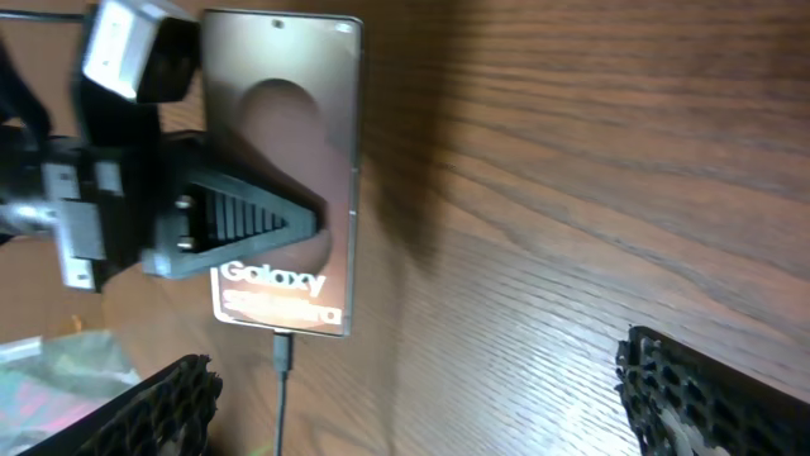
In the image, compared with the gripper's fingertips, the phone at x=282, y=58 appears higher.
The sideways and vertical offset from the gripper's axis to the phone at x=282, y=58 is 5.4 centimetres left and 6.3 centimetres up.
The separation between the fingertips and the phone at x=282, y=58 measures 15.0 centimetres.
